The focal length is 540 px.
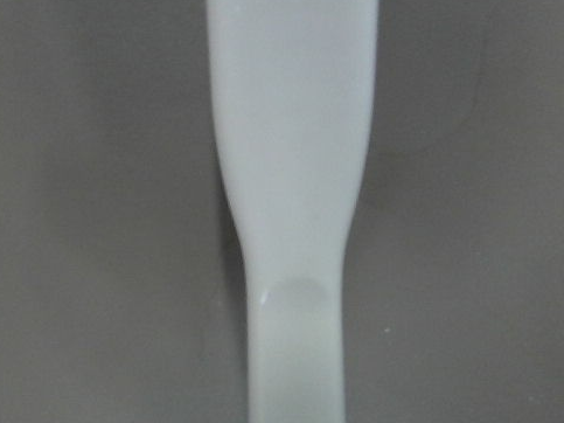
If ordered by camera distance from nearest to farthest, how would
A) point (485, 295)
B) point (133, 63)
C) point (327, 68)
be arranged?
point (327, 68)
point (133, 63)
point (485, 295)

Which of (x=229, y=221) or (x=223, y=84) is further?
(x=229, y=221)

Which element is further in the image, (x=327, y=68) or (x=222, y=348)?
(x=222, y=348)

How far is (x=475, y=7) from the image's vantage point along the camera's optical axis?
20.8 centimetres

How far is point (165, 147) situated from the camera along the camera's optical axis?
0.215 meters

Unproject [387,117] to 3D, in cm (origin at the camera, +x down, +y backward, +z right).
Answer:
(-3.7, -21.5, 4.1)

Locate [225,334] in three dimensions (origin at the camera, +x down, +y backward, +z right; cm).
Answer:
(5.3, -23.1, -2.4)

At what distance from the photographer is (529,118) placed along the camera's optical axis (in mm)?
216

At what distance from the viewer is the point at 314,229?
134mm

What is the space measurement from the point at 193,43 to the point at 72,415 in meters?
0.170

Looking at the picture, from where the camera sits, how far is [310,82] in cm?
13.1

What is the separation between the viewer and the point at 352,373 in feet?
0.772

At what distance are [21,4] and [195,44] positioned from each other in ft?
0.224

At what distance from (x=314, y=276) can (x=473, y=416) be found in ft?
0.493

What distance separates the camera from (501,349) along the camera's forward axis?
23.5 centimetres

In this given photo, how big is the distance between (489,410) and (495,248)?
74mm

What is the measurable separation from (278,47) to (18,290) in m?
0.164

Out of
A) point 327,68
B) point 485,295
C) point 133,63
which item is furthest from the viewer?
point 485,295

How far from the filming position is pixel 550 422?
242 millimetres

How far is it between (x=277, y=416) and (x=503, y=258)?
0.136m

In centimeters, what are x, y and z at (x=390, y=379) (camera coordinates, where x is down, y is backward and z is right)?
(7.3, -23.6, 4.7)

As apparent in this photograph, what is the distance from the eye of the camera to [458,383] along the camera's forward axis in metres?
0.237
